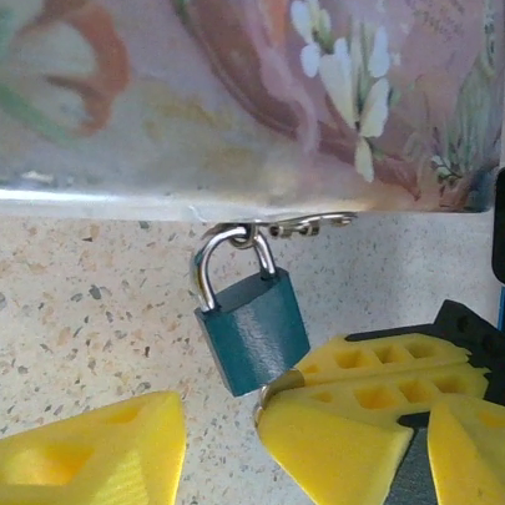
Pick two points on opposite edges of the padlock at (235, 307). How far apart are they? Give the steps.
Real span: about 2.4 cm
Opposite edges: (199, 323), (291, 285)
Apparent span = sqrt((291 - 199)^2 + (323 - 285)^2) = 100 px
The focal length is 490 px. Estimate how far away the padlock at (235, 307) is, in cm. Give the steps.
Depth = focal length * real span / apparent span = 490 * 2.4 / 100 = 11.8 cm
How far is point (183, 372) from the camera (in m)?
0.176
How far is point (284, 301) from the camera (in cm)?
11.8
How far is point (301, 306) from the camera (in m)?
0.237
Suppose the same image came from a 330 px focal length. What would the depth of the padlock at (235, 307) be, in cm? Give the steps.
Depth = focal length * real span / apparent span = 330 * 2.4 / 100 = 7.9 cm
